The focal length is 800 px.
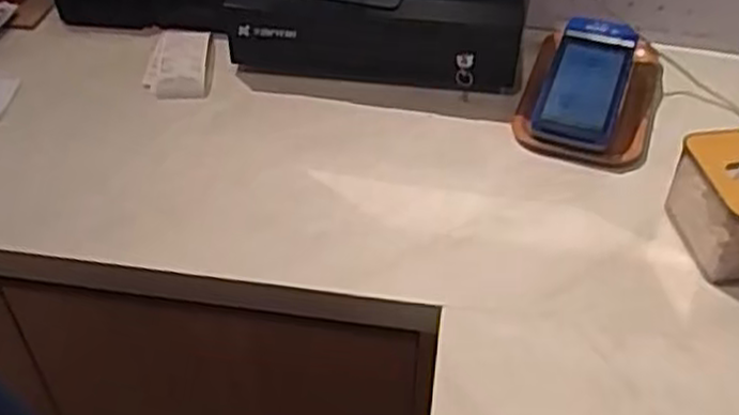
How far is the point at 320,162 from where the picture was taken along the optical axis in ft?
2.74

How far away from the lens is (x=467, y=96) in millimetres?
909

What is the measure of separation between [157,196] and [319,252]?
0.18m

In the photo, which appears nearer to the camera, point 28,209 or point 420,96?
point 28,209

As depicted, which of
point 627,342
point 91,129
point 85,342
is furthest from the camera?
point 91,129

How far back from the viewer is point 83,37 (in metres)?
1.01

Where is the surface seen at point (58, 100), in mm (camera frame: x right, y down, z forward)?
(-373, -129, 929)

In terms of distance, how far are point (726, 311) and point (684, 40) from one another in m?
0.42

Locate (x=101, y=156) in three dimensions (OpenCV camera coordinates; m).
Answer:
(-0.292, -0.055, 0.847)

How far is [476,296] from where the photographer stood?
706 mm

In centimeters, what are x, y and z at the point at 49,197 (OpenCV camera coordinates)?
(-32.8, -1.0, 79.8)

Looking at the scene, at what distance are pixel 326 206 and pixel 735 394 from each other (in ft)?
1.25

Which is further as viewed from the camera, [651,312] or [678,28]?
[678,28]

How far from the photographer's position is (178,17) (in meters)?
1.00

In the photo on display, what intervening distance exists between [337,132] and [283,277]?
22.9 centimetres

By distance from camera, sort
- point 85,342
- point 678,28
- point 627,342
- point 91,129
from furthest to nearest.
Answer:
point 678,28 → point 91,129 → point 85,342 → point 627,342

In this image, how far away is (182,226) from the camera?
754 millimetres

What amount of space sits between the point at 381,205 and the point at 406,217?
3.0cm

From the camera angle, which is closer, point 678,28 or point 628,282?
point 628,282

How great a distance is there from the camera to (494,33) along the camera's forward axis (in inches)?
34.03

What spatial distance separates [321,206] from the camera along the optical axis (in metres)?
0.78

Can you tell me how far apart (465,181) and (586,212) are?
0.12 metres

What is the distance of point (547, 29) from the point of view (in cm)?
102.2
